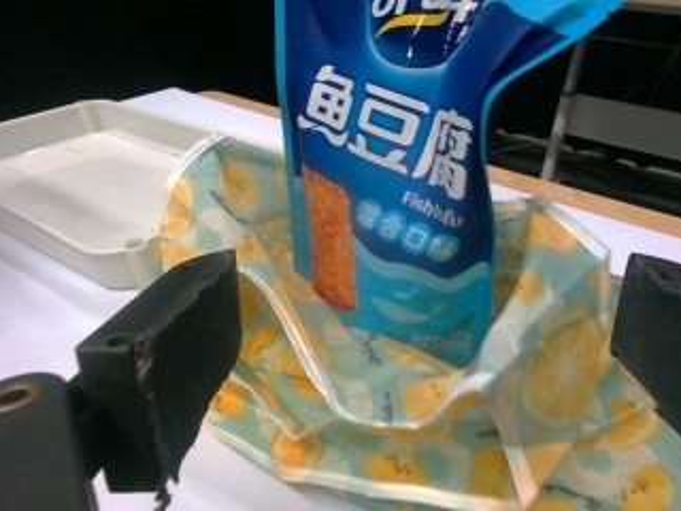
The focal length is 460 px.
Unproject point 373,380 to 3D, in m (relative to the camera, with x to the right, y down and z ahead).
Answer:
(0.016, 0.060, 0.223)

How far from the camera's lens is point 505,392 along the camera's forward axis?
16.0 centimetres

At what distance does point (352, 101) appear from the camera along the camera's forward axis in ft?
0.780

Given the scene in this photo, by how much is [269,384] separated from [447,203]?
0.140 metres

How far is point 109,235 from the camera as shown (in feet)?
1.356

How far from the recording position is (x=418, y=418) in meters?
0.165

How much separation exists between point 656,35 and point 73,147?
1.728 meters

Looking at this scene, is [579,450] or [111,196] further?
[111,196]

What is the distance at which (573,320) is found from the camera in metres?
0.170

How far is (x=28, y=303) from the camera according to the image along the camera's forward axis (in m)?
0.341

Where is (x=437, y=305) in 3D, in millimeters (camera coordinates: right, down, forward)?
(51, 26, 239)

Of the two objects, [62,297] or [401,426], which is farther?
[62,297]

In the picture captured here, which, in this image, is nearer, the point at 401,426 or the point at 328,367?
the point at 401,426

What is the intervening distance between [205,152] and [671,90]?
1779 mm

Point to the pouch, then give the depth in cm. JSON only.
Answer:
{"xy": [399, 192], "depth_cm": 22.6}

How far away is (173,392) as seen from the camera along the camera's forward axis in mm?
72

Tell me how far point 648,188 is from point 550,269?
203.9 cm

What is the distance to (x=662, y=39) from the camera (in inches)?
56.54
